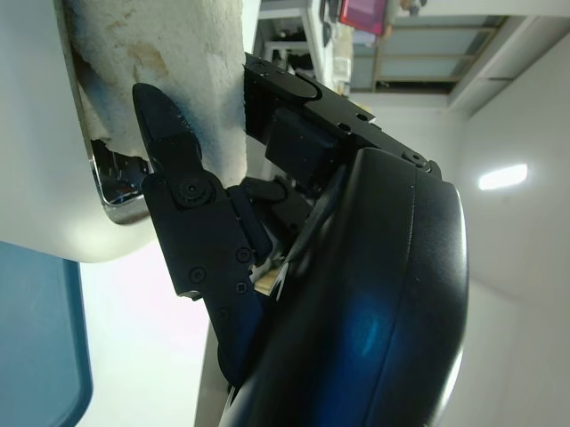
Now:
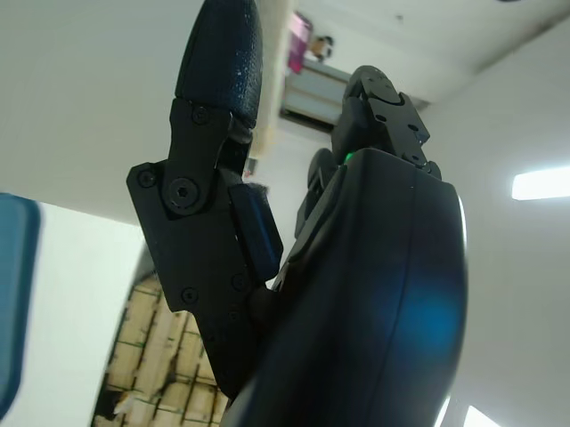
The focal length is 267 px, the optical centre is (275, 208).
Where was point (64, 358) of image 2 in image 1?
[148, 364]
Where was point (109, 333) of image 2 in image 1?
[203, 336]
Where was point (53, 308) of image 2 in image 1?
[120, 321]
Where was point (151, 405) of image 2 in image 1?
hidden
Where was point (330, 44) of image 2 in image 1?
out of view
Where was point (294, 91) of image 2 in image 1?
[388, 58]
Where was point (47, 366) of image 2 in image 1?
[128, 373]
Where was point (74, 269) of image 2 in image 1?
[135, 285]
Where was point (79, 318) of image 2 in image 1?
[157, 327]
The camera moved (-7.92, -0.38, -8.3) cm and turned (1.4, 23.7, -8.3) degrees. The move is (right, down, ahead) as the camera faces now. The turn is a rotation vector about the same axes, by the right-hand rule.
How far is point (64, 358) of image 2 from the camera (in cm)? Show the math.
In image 1: (148, 364)
Lens distortion: small
With the camera's turn undone = (148, 364) rotated by (-1.4, -23.7, 8.3) degrees = (-75, 401)
Shift in x = -75 - 64 = -139 px
Pixels from centre = -75 - 275 = -350 px
Depth = (focal length * move right - pixels from centre * move ahead) / shift = (267 * (-7.92) - (-350) * (-8.3)) / (-139) = (-2114.64 - 2905) / (-139) = -5019.64 / (-139) = 36.1 cm
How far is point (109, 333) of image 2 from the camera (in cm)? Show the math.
In image 1: (203, 336)
Lens distortion: small
With the camera's turn undone = (203, 336) rotated by (-1.4, -23.7, 8.3) degrees = (32, 354)
Shift in x = 32 - 109 = -77 px
Pixels from centre = 32 - 275 = -243 px
Depth = (focal length * move right - pixels from centre * move ahead) / shift = (267 * (-7.92) - (-243) * (-8.3)) / (-77) = (-2114.64 - 2016.9) / (-77) = -4131.54 / (-77) = 53.7 cm
